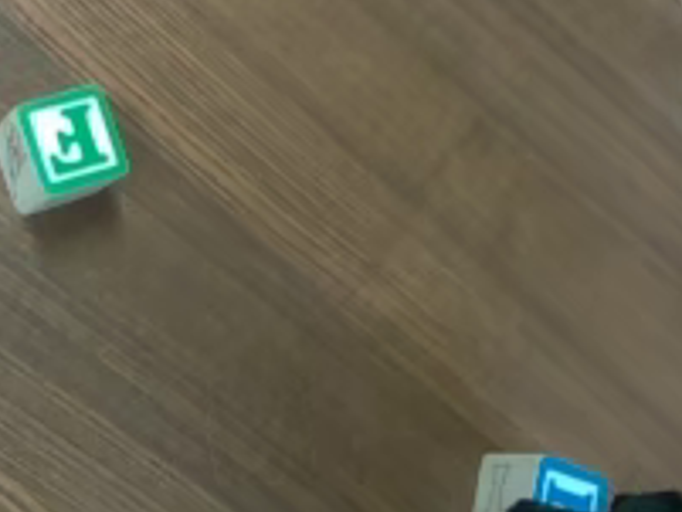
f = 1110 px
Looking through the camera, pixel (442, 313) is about 16.4 in away.
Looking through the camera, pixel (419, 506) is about 15.7 in away.
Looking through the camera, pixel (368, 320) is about 15.8 in away.
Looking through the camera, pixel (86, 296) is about 13.7 in away.
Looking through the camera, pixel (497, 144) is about 17.4 in away.
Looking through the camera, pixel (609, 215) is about 18.3 in away.
